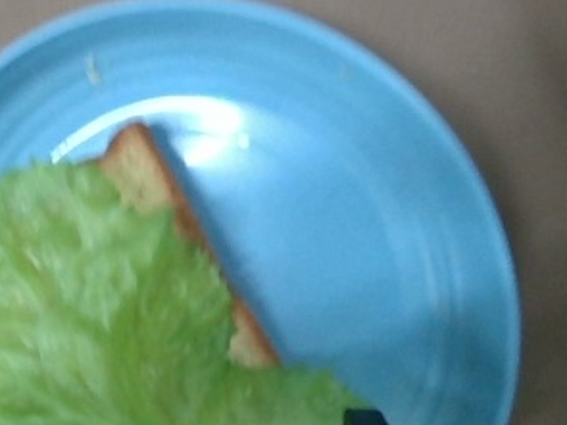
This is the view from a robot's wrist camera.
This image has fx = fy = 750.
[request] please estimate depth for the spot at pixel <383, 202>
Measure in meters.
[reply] 0.234 meters
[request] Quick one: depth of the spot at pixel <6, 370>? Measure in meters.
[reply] 0.194 meters
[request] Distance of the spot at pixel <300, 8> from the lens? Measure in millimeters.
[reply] 237 millimeters
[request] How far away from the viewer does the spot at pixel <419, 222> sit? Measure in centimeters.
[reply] 23.1 centimeters
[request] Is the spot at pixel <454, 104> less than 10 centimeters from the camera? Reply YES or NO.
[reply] NO
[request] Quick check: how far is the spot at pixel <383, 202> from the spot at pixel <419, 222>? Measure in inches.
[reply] 0.5 inches
